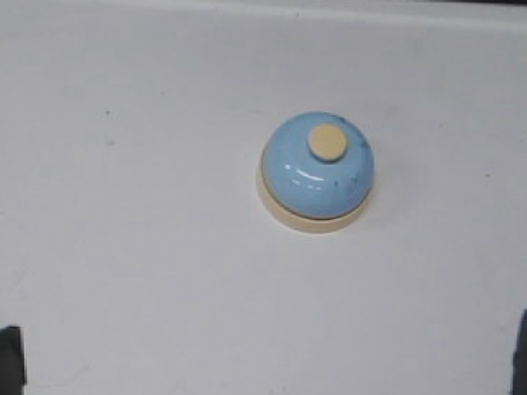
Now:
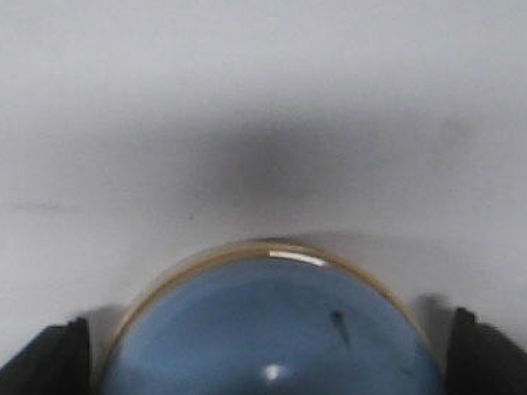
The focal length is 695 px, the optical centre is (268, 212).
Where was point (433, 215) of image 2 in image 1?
[382, 130]
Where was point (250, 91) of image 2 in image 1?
[323, 88]
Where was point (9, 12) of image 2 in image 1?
[248, 58]
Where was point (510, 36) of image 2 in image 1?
[411, 83]
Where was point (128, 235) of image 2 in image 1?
[280, 122]
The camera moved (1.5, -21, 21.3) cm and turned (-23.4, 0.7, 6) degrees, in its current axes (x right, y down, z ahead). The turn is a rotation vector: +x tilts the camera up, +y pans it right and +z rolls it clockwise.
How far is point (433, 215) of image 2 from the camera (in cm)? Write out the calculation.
Same point in image 1: (382, 130)
Lens distortion: small
Without the rotation = (382, 130) rotated by (23.4, -0.7, -6) degrees = (363, -204)
Disparity in y = -204 − 215 = -419 px
Pixels from centre = -204 − 212 = -416 px
Depth = (focal length × move down − pixels from centre × move ahead) ÷ disparity = (695 × (-21) − (-416) × 21.3) ÷ (-419) = (-14595 − (-8860.8)) ÷ (-419) = -5734.2 ÷ (-419) = 13.7 cm
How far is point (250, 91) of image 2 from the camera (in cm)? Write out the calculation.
Same point in image 1: (323, 88)
Lens distortion: small
Without the rotation = (323, 88) rotated by (23.4, -0.7, -6) degrees = (291, -254)
Disparity in y = -254 − 91 = -345 px
Pixels from centre = -254 − 212 = -466 px
Depth = (focal length × move down − pixels from centre × move ahead) ÷ disparity = (695 × (-21) − (-466) × 21.3) ÷ (-345) = (-14595 − (-9925.8)) ÷ (-345) = -4669.2 ÷ (-345) = 13.5 cm
